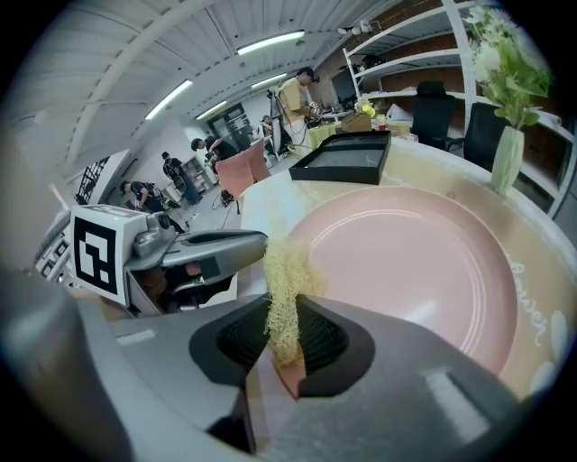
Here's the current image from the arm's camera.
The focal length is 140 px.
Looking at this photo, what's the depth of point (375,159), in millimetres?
284 millimetres.
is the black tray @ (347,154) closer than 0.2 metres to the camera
No.
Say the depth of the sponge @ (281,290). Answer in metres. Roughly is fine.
0.11 metres.
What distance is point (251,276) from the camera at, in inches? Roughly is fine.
7 inches.
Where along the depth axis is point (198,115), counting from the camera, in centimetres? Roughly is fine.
359 centimetres.
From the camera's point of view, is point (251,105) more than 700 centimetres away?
No.
